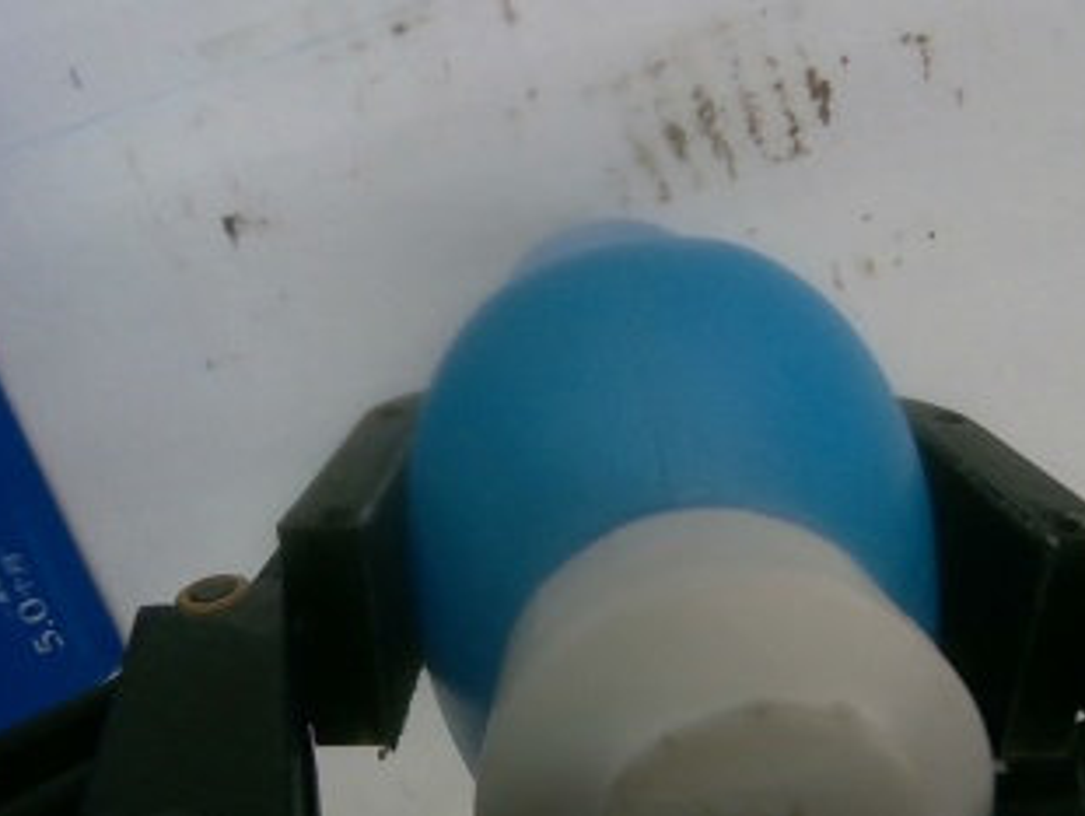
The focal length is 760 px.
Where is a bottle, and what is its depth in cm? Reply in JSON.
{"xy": [673, 569], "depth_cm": 5.7}
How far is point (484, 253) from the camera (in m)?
0.231
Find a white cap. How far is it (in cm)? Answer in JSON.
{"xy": [729, 705], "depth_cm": 4.9}
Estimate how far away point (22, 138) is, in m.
0.218
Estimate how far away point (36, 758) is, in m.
0.063
